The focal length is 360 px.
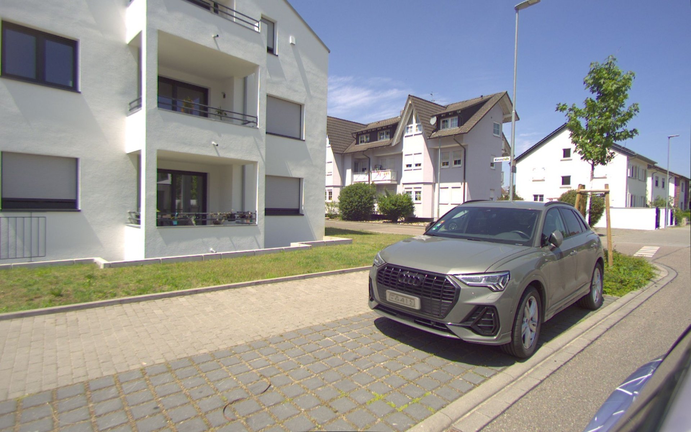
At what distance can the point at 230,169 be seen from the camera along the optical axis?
479 inches

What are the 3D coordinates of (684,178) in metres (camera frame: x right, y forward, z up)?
(49.21, 51.14, 4.68)

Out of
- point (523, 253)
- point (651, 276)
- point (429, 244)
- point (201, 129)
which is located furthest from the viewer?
point (201, 129)

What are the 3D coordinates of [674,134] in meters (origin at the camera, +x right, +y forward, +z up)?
(29.77, 31.88, 6.63)

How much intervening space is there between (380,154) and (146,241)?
2819 centimetres

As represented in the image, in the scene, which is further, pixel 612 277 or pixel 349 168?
pixel 349 168

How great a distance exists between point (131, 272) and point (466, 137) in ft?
84.3

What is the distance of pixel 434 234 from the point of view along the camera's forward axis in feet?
15.1

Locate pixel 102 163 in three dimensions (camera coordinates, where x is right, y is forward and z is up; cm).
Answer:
(-625, 938, 122)

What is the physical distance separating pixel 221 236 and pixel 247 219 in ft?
3.32

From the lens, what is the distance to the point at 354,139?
38.8 m

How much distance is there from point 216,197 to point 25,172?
527cm

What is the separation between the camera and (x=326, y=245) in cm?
1300

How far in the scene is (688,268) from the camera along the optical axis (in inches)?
357

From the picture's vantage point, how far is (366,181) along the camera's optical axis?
32.7m

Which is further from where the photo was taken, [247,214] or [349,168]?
[349,168]

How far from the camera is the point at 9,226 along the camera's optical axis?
805 centimetres

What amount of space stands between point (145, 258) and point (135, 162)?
3291 mm

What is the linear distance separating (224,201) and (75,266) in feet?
17.8

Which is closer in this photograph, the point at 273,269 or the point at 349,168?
the point at 273,269

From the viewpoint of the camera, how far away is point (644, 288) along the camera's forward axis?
6788 mm

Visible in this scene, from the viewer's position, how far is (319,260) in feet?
28.4

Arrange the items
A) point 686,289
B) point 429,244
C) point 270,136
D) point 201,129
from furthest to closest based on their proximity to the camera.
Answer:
point 270,136 > point 201,129 > point 686,289 > point 429,244
